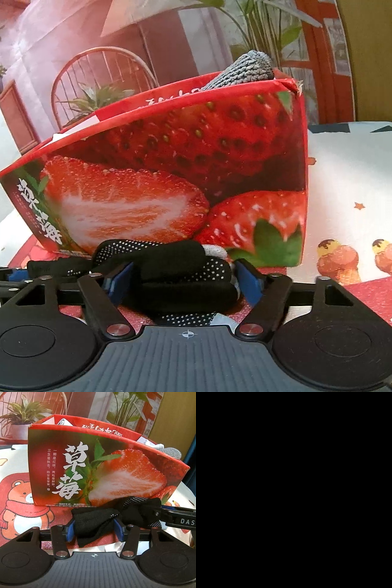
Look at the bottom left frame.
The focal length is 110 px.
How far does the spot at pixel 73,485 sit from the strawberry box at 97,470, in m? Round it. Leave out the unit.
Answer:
0.04
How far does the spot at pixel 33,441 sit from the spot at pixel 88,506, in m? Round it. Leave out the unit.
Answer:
0.13
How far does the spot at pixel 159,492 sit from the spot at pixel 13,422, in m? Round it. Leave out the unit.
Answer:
0.68
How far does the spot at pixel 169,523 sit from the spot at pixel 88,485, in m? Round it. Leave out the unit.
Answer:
0.14
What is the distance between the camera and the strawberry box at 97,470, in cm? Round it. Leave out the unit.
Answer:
15
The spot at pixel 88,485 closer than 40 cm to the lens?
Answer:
yes
